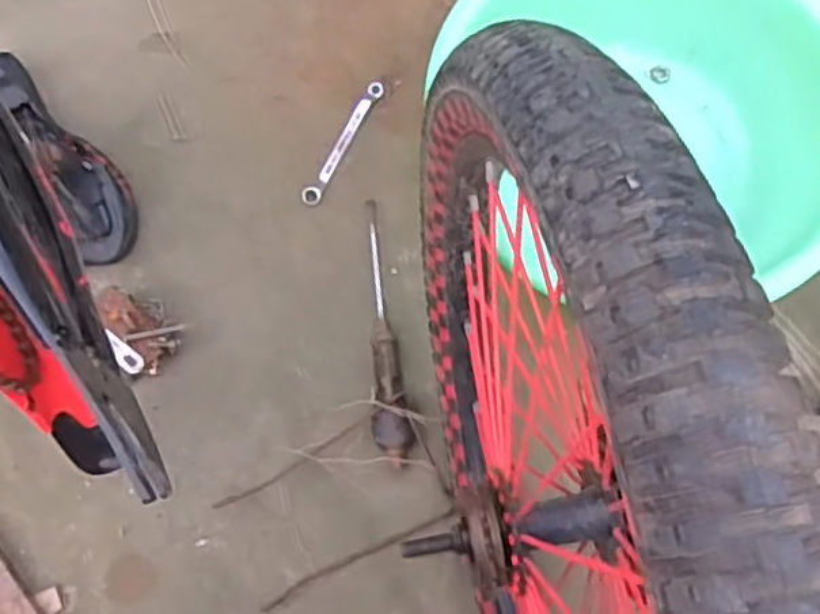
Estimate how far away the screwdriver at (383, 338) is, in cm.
71.8
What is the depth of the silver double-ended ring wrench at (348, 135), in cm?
77.0
